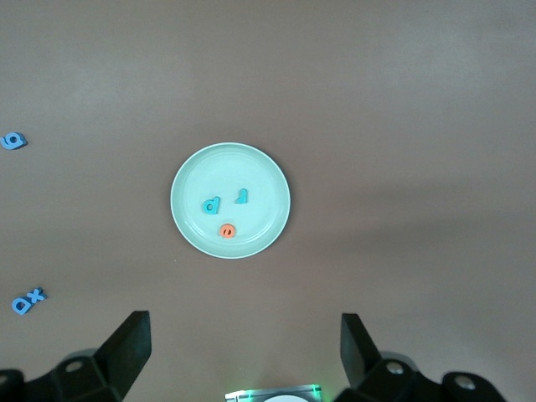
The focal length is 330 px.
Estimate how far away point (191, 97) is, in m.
0.52
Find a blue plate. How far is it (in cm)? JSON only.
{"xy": [229, 190], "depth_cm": 55.8}
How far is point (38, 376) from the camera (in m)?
0.64
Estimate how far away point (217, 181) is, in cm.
55.3
